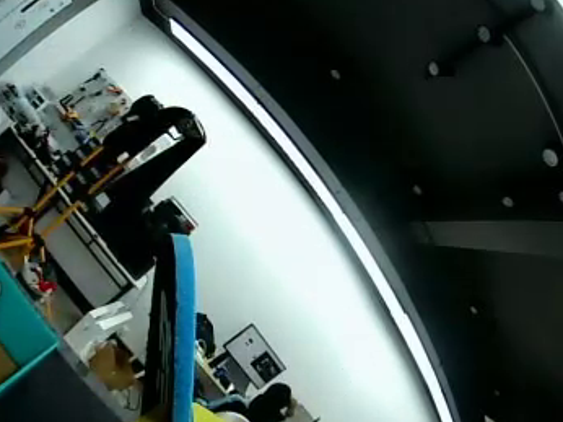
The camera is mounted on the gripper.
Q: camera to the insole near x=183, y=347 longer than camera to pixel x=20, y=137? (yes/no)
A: No.
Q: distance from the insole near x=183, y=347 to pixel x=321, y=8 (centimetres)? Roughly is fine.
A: 304 cm.
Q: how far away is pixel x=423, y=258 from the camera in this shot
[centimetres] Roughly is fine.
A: 333 cm.
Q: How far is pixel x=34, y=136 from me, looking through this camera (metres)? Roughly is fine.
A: 2.42 m.
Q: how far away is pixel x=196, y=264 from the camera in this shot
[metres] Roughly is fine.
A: 3.06 m.
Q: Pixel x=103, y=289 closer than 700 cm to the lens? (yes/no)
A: Yes.
